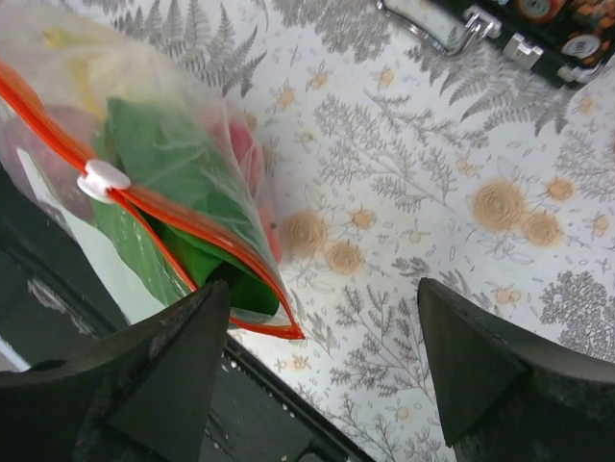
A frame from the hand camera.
Can you tell if the spot at 21,57 is closer to the camera than the spot at 270,192?
Yes
Find the distance between the spot at 240,414 and the camera. Answer in inches.
13.9 in
I want to know how far the spot at 36,73 is from the camera. Answer in inches.
6.9 in
The spot at 72,271: less than 40 in from camera?
Yes
If I'm looking through this camera, how far away is the spot at 585,97 in inches?
14.1 in
Determine the distance from the spot at 270,192 to the spot at 21,57. Answer in inches.
8.6 in
Tell me the distance between the camera and the spot at 236,284. Answer in inches.
6.5 in
How far is the spot at 236,284 to the spot at 585,97 in inches?
14.3 in
